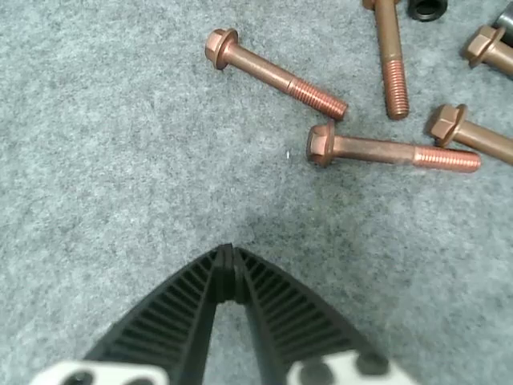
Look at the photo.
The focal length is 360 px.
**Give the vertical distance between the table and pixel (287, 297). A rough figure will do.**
about 6 cm

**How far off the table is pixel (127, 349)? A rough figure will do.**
about 7 cm

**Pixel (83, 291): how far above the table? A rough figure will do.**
about 0 cm

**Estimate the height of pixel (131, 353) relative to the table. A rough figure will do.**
about 8 cm

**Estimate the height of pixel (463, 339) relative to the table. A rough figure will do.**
about 0 cm

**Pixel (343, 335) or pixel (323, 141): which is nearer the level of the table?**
pixel (323, 141)

